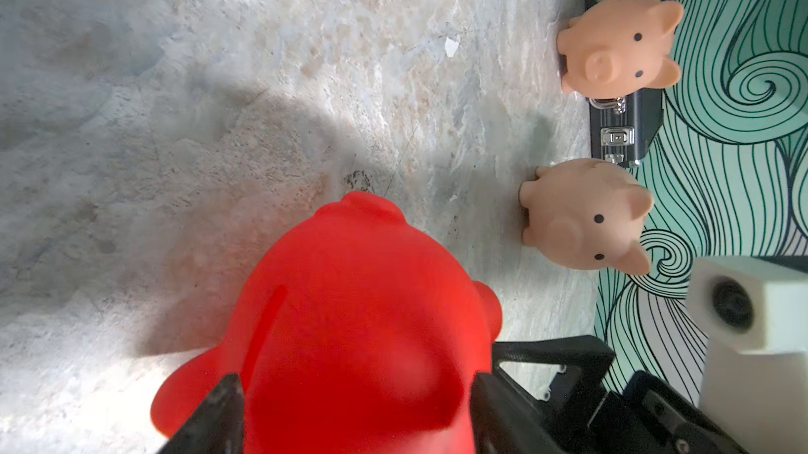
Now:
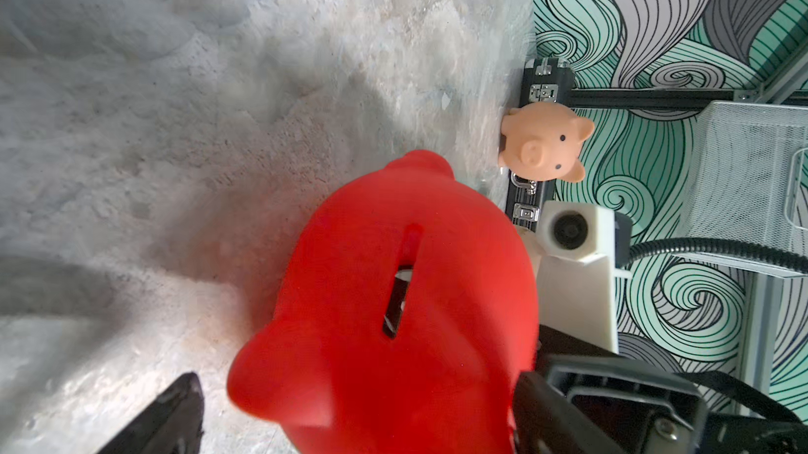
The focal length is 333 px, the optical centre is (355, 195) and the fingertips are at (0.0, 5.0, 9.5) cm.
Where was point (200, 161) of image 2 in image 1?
[152, 193]
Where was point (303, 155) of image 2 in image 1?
[264, 159]
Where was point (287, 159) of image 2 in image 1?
[246, 167]
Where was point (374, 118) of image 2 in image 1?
[347, 97]
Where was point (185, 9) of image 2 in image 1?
[97, 73]
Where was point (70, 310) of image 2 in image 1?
[70, 332]
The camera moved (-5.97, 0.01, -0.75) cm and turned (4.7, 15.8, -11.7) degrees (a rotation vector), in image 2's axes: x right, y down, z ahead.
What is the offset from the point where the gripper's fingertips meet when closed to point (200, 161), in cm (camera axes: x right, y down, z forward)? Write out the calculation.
Same point in image 1: (152, 193)
Lens distortion: small
Without the rotation = (152, 193) rotated by (-4.7, -15.8, 11.7) degrees = (1, 161)
Parallax in x = 1 − 200 = -199 px
Pixels from centre = 1 − 355 = -354 px
Depth = (focal length × move right − pixels from centre × move ahead) ÷ parallax = (333 × (-5.97) − (-354) × (-0.75)) ÷ (-199) = (-1988.01 − 265.5) ÷ (-199) = -2253.51 ÷ (-199) = 11.3 cm
Right of the camera = (x − centre x) × depth ÷ focal length = (200 − 355) × 11.3 ÷ 333 = -5.3 cm
Down from the camera = (y − centre y) × depth ÷ focal length = (161 − 195) × 11.3 ÷ 333 = -1.2 cm
From the fingertips = (right, down, depth) − fingertips = (-5.3, -1.2, 11.3) − (0.0, 5.0, 9.5) = (-5.3, -6.2, 1.8) cm
Would the fingertips close on that exact spot? no
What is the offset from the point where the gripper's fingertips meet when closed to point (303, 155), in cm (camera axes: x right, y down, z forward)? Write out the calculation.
Same point in image 1: (264, 159)
Lens distortion: small
Without the rotation = (264, 159) rotated by (-4.7, -15.8, 11.7) degrees = (164, 154)
Parallax in x = 164 − 303 = -139 px
Pixels from centre = 164 − 355 = -191 px
Depth = (focal length × move right − pixels from centre × move ahead) ÷ parallax = (333 × (-5.97) − (-191) × (-0.75)) ÷ (-139) = (-1988.01 − 143.25) ÷ (-139) = -2131.26 ÷ (-139) = 15.3 cm
Right of the camera = (x − centre x) × depth ÷ focal length = (303 − 355) × 15.3 ÷ 333 = -2.4 cm
Down from the camera = (y − centre y) × depth ÷ focal length = (155 − 195) × 15.3 ÷ 333 = -1.8 cm
From the fingertips = (right, down, depth) − fingertips = (-2.4, -1.8, 15.3) − (0.0, 5.0, 9.5) = (-2.4, -6.8, 5.8) cm
Would the fingertips close on that exact spot? no
